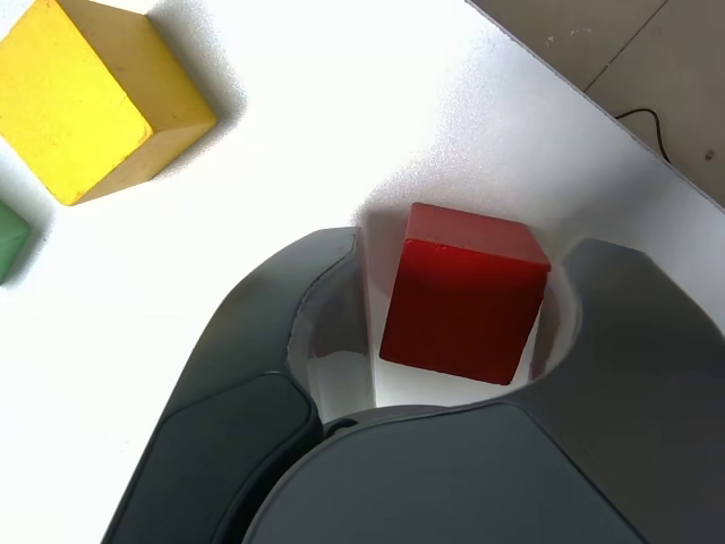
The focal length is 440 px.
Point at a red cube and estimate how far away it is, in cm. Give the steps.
Pixel: (467, 297)
Edges: (395, 280), (538, 310)
Size in the image = √((538 − 395)² + (310 − 280)²) = 146 px
Real size ≈ 4.0 cm
Distance from the camera = focal length × real size ÷ size in the image = 440 × 4.0 ÷ 146 = 12.1 cm
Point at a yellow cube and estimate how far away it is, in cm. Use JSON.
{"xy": [96, 98], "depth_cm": 11.5}
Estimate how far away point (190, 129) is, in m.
0.14
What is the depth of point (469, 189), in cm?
14.9
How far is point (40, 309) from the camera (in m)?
0.20
